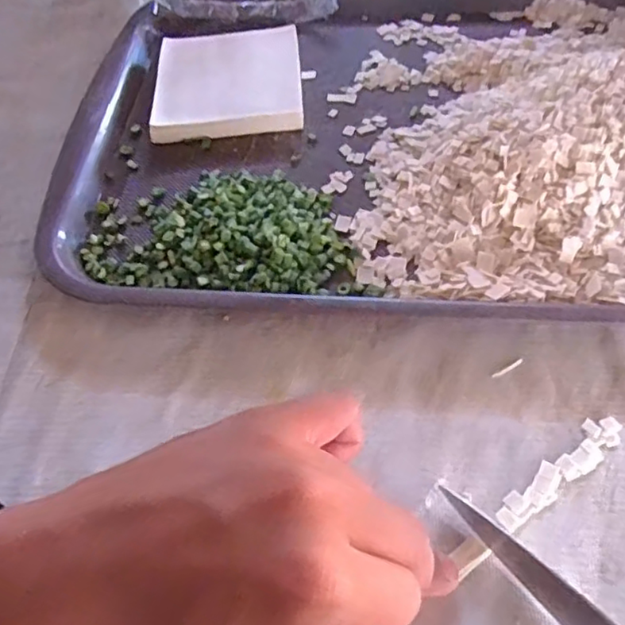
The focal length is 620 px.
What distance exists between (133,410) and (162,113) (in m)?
0.205

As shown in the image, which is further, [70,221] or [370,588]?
[70,221]

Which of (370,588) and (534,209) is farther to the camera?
(534,209)

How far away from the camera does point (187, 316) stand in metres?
0.336

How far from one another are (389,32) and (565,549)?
14.60 inches

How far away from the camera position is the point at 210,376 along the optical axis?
1.038 ft

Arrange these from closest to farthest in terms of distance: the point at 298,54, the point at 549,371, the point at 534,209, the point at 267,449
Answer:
the point at 267,449 < the point at 549,371 < the point at 534,209 < the point at 298,54

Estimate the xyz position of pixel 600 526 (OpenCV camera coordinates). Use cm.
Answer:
(12.3, 9.1, 26.2)

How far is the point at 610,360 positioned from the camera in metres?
0.306

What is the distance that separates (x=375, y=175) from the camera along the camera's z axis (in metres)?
0.374

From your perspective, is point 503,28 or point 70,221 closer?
point 70,221

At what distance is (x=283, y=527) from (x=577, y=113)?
0.985 ft

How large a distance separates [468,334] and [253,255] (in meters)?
0.121

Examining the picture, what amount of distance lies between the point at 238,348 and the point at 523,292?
0.150 meters

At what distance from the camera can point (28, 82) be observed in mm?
470

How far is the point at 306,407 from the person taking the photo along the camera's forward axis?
0.240 m

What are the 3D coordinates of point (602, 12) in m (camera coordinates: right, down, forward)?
(0.215, -0.223, 0.456)

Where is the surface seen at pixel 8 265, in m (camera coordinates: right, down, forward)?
(-0.183, -0.028, 0.370)

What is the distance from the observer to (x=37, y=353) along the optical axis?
1.076ft

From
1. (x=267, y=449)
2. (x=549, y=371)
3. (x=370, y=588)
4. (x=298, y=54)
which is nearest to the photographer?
(x=370, y=588)

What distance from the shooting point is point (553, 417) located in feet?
0.955

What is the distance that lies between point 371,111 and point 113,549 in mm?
316

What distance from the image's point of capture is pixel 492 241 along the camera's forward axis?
0.335 m
